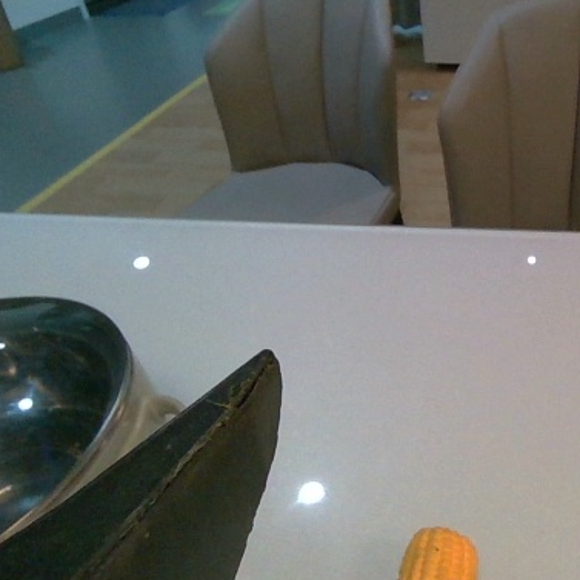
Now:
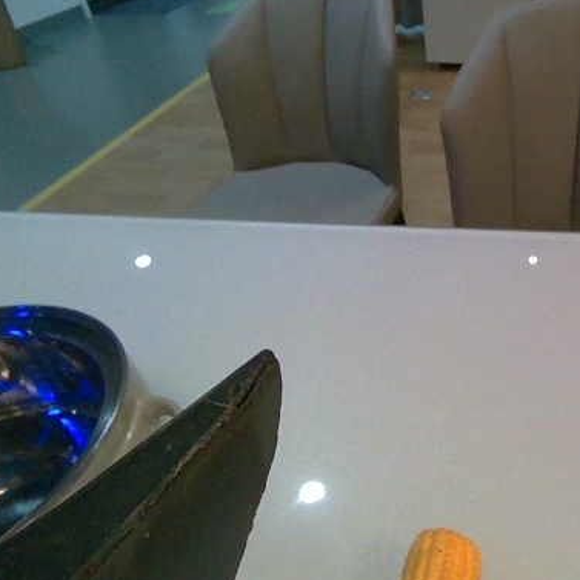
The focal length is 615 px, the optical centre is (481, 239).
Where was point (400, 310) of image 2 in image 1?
[398, 309]
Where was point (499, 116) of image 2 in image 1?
[496, 116]
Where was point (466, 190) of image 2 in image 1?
[464, 189]
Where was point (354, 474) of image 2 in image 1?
[352, 473]
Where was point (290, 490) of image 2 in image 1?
[289, 490]
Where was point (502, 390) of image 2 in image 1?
[499, 389]
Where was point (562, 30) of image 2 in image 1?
[559, 29]
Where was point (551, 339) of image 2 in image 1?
[548, 338]
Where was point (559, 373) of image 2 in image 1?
[556, 372]
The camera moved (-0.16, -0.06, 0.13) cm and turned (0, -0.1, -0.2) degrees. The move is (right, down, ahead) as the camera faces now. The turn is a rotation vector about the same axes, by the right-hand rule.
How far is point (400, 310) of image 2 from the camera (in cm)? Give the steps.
Match in image 1: (398, 309)
Lens distortion: small
With the camera's turn undone = (398, 309) rotated by (0, 0.1, 0.2) degrees = (399, 309)
Shift in x = 399 - 400 = -1 px, too small to triangulate
Estimated depth ≈ 67.0 cm
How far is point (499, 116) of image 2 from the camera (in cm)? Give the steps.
Match in image 1: (496, 116)
Lens distortion: small
With the camera's turn undone = (496, 116) rotated by (0, 0.1, 0.2) degrees = (498, 116)
Shift in x = 498 - 499 = -1 px, too small to triangulate
Estimated depth ≈ 105.0 cm
